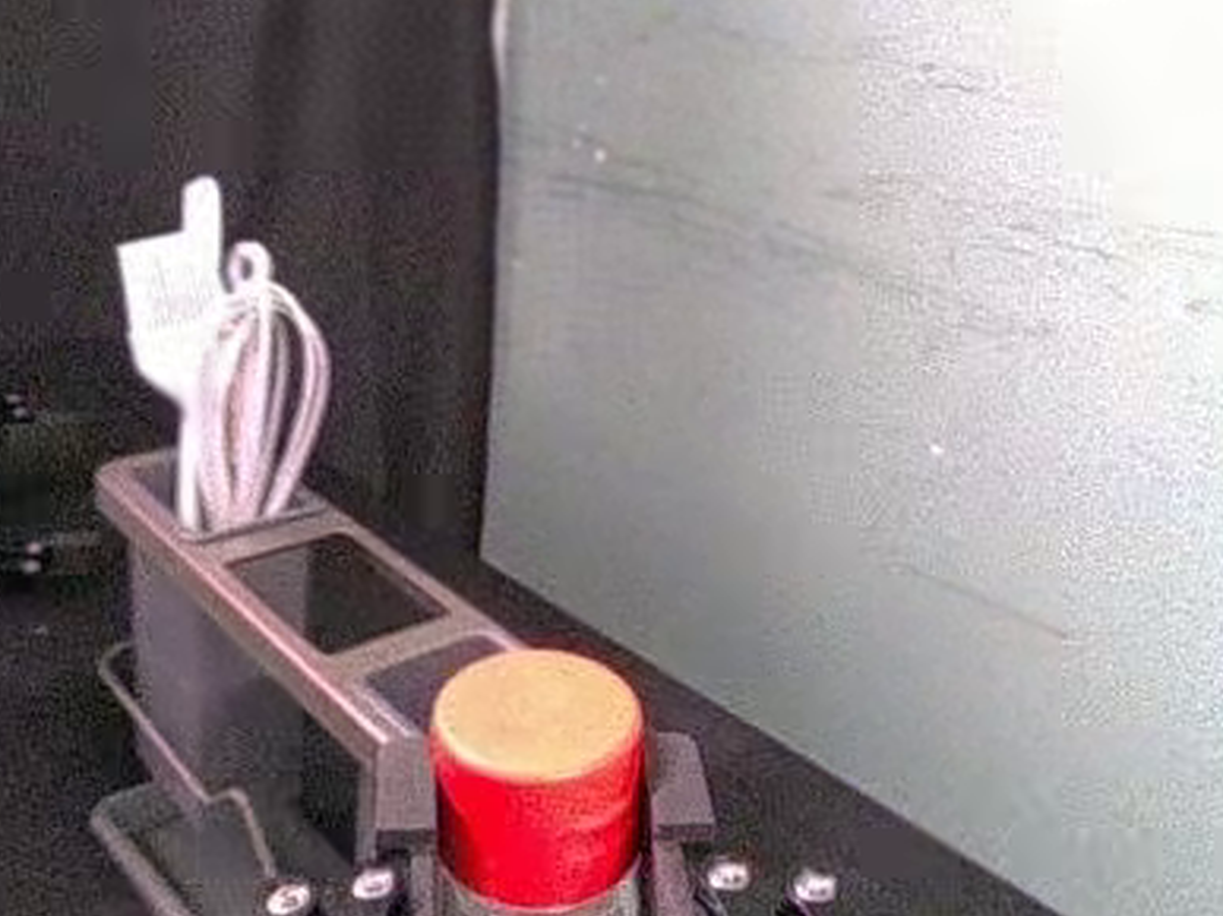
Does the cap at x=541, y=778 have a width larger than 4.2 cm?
Nope.
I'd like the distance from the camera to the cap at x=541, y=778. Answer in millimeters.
137
